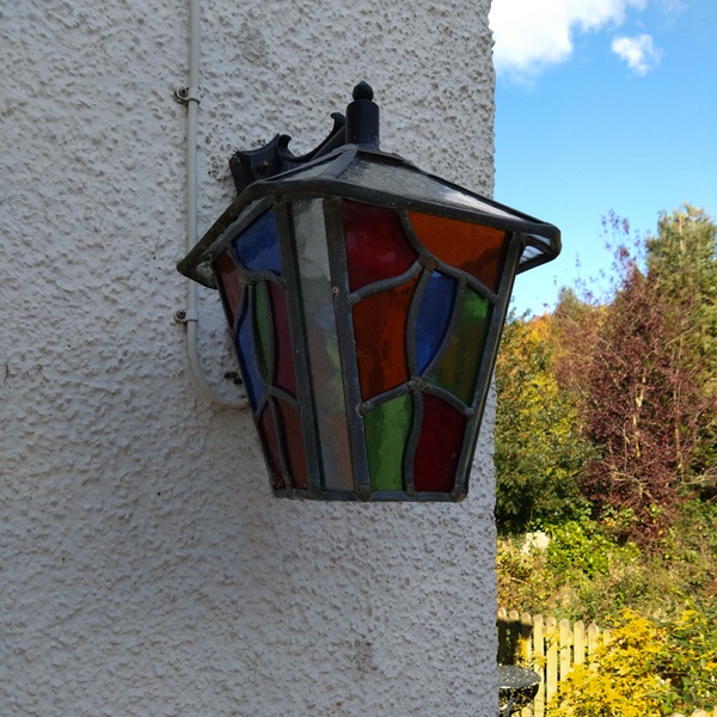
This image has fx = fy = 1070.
As the crow flies, the clear glass panel at (324, 345) to the lantern roof at (374, 190) is 13.0 centimetres.
Depth comparison of the clear glass panel at (324, 345) and pixel (84, 612): the farther is pixel (84, 612).
The distance from the camera to the lantern roof is 82.5 centimetres.
Between the wall-mounted lantern at (365, 312) and pixel (43, 298), the one that comes first in depth is the wall-mounted lantern at (365, 312).
Pixel (406, 258) is at a depth of 86.0 centimetres.
The z-distance from the camera to pixel (423, 319) is 87.5 centimetres.
